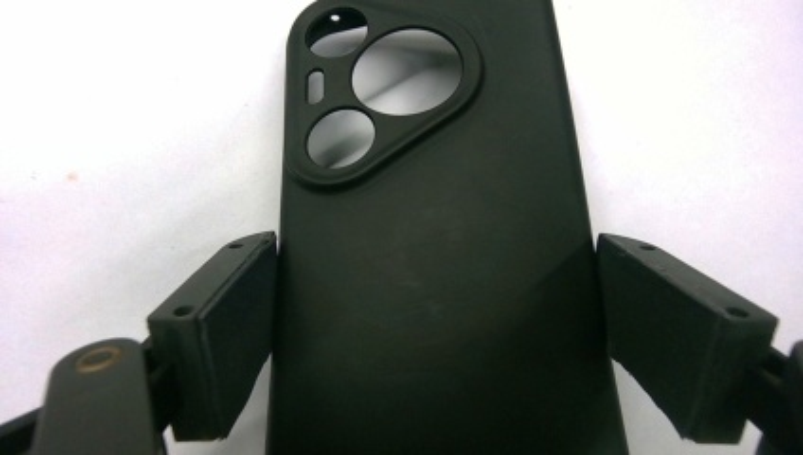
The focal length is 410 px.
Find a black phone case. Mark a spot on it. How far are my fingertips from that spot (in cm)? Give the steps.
Where the fingertips would meet: at (436, 255), depth ≈ 11.4 cm
Black phone case: at (442, 357), depth ≈ 8.1 cm
Ahead = object depth - fingertip depth = 8.1 - 11.4 = -3.3 cm
Right of the fingertips ≈ -0.2 cm
Down from the fingertips ≈ 1.8 cm
Straight-line distance = √(ahead² + right² + down²) = √((-3.3)² + (-0.2)² + 1.8²) = 3.8 cm
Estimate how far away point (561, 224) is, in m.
0.086
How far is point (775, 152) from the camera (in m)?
0.126
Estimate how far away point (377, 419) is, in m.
0.080
